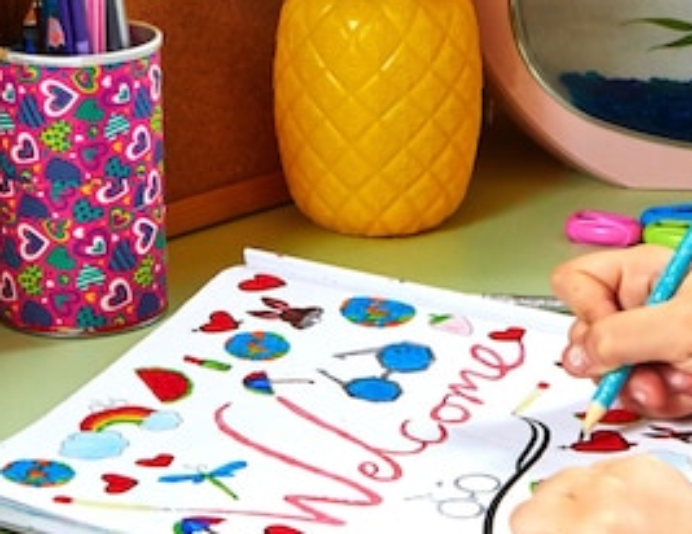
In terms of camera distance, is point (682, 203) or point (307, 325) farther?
point (682, 203)

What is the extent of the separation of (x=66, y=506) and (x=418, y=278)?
29 cm

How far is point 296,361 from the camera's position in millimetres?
843

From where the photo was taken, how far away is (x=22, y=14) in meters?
0.91

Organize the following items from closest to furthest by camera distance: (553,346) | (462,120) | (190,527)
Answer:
(190,527) < (553,346) < (462,120)

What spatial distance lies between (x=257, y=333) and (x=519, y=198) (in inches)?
9.9

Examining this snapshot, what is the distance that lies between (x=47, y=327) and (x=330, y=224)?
0.18 m

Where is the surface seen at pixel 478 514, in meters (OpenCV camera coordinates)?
(0.04, 0.08, 0.72)

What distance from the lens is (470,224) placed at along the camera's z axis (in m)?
1.05

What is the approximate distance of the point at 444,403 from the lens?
31.7 inches

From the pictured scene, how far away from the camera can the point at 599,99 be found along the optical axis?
1095mm

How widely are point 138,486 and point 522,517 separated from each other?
140mm

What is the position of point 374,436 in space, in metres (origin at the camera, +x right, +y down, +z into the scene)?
(0.01, 0.06, 0.78)

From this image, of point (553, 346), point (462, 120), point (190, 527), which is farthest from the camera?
point (462, 120)

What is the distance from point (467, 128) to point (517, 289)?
0.38 ft

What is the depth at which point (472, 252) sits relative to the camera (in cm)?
100

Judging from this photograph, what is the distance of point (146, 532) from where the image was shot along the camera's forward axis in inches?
27.7

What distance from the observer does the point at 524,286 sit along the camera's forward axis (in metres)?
0.95

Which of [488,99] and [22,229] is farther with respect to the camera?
[488,99]

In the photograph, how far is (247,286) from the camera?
0.92m

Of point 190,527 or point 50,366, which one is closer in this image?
point 190,527

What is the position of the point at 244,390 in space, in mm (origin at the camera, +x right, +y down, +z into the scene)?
(-38, 47, 817)

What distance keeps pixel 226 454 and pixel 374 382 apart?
0.27 feet
